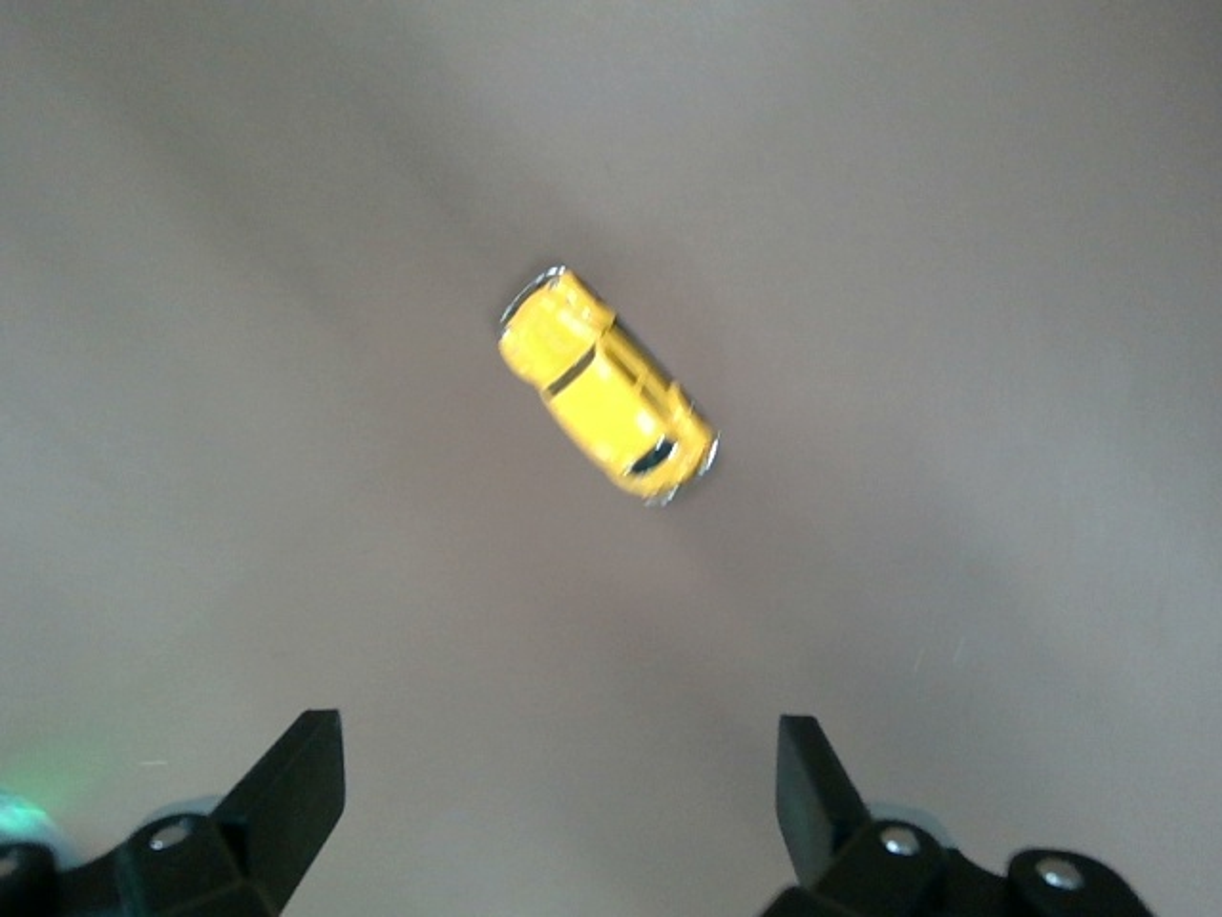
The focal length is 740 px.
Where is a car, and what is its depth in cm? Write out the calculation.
Pixel: (566, 342)
Edges: (520, 294), (688, 482)
Size in the image = √((688 - 520)² + (482 - 294)²) = 252 px
Physical size ≈ 10.7 cm
Distance = focal length × physical size / size in the image = 740 × 10.7 / 252 = 31.4 cm
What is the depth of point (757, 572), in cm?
35.0
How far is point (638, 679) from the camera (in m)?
0.38
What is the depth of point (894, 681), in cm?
35.4
